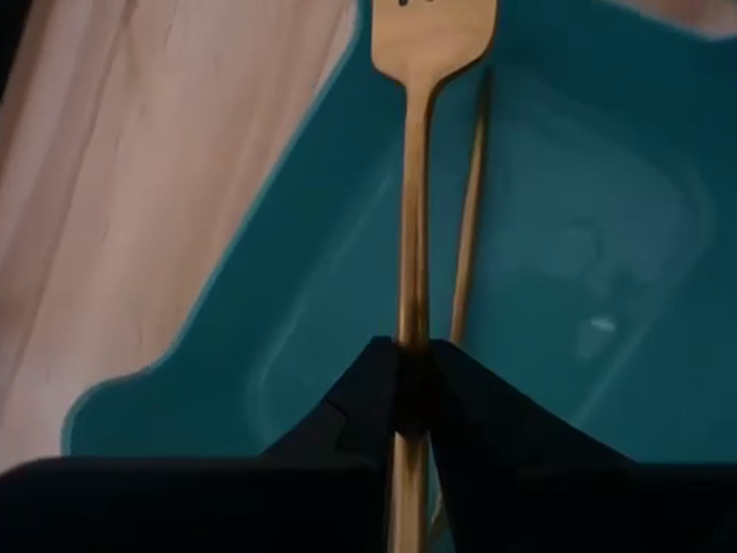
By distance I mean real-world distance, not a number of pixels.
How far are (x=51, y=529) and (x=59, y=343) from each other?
0.252m

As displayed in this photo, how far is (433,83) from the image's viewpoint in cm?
10.0

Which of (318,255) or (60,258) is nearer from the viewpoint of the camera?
(318,255)

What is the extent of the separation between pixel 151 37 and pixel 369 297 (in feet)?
0.555

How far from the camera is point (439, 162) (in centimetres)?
19.3

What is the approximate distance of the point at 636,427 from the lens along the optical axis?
6.62 inches

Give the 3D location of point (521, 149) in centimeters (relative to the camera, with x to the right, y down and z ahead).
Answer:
(5.7, -4.7, 18.5)

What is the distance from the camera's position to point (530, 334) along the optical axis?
18.0 cm

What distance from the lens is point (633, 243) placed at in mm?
172

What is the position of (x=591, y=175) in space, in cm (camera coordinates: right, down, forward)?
(8.0, -3.6, 17.7)

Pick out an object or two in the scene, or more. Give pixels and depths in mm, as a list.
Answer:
- gold fork [410,200]: 96 mm

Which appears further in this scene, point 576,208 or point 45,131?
point 45,131

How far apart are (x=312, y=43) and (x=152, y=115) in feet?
0.282

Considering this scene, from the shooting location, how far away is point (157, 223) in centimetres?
23.5

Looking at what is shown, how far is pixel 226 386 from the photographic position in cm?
20.4

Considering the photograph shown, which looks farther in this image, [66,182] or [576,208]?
[66,182]

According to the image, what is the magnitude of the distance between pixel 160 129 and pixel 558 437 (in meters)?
0.232

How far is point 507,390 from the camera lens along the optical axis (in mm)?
79
